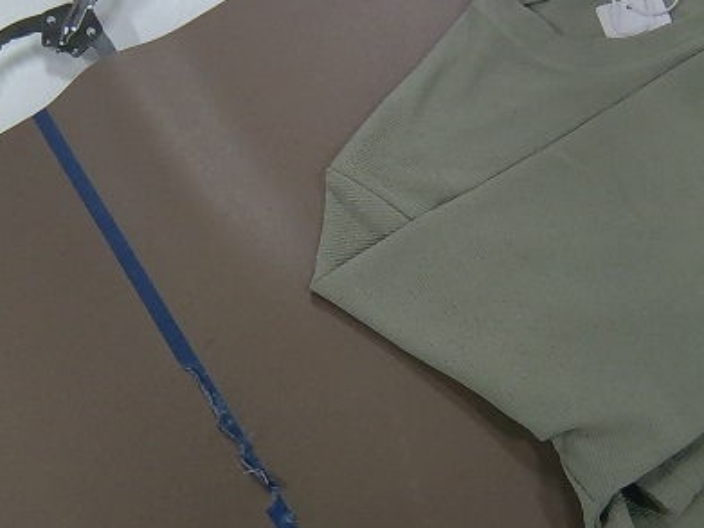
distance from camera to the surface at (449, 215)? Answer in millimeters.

~473 mm

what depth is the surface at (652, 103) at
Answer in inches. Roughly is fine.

~19 in

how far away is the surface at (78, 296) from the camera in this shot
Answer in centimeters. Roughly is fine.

~48 cm

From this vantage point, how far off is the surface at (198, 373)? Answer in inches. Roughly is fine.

~18 in

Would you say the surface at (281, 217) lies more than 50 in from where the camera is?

No

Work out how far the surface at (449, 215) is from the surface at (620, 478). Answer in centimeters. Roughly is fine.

~17 cm

